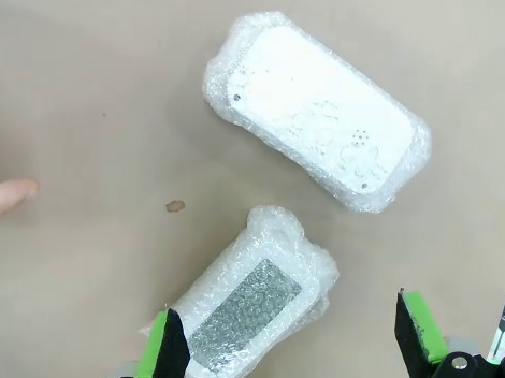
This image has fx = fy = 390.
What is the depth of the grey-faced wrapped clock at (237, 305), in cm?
32.0
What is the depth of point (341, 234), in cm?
34.1
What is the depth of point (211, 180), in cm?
32.2
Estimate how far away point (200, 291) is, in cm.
29.9
